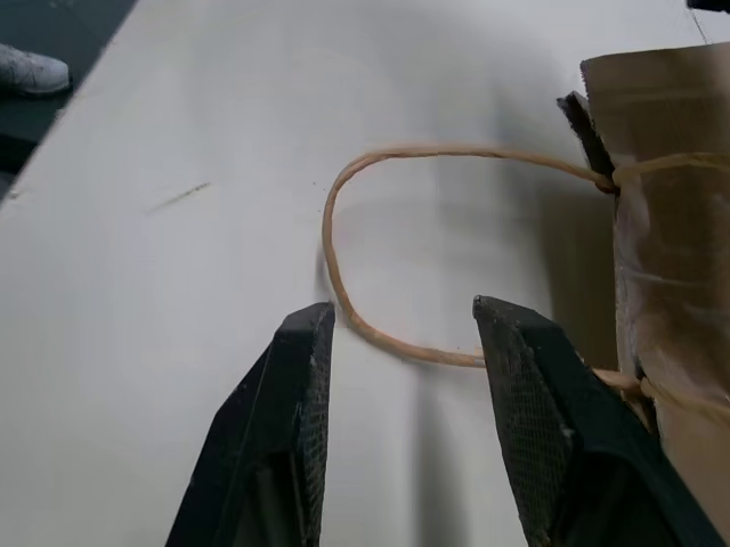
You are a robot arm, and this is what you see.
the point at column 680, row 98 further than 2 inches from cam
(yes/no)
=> yes
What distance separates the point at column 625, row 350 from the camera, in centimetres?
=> 12.4 centimetres
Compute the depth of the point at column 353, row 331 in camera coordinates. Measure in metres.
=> 0.131 metres
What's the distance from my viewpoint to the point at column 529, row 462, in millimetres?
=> 70 millimetres
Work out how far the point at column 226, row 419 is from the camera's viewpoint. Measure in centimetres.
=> 6.5 centimetres
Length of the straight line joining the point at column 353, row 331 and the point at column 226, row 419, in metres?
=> 0.068 metres
